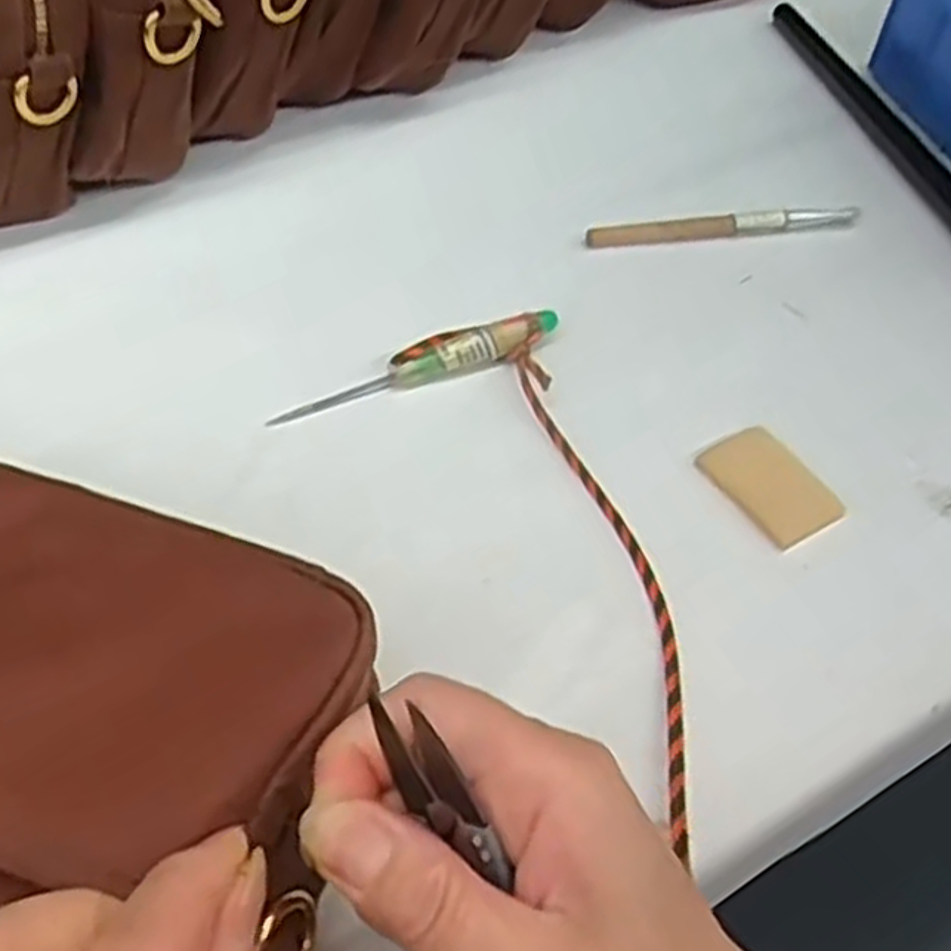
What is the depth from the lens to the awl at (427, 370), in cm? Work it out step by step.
Edge pixels: (280, 414), (536, 344)
Actual span across the line of sight ≈ 9.9 cm
Apparent span = √((536 − 280)² + (414 − 344)²) = 265 px
Focal length ≈ 1070 px
Distance = focal length × actual span ÷ apparent span = 1070 × 9.9 ÷ 265 = 40.0 cm
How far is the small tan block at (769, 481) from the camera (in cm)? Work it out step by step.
Edge pixels: (723, 438), (817, 532)
Actual span across the line of sight ≈ 4.8 cm
Apparent span = √((817 − 723)² + (532 − 438)²) = 133 px
Distance = focal length × actual span ÷ apparent span = 1070 × 4.8 ÷ 133 = 38.6 cm
